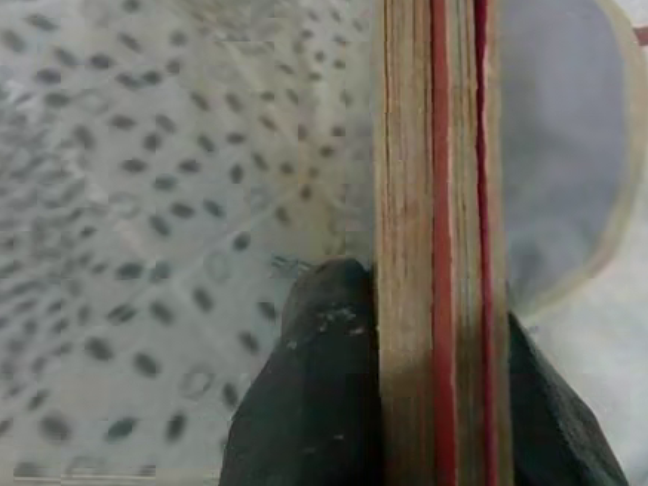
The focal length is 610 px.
Q: Now determine: point (401, 116) or point (92, 181), which is farther from the camera?
A: point (92, 181)
Q: the depth at point (541, 292)?
A: 22.1 centimeters
Q: Estimate depth: point (91, 162).
A: 18.9 centimeters
Q: How far from the camera would you say point (321, 372) is?
A: 6.4 centimeters
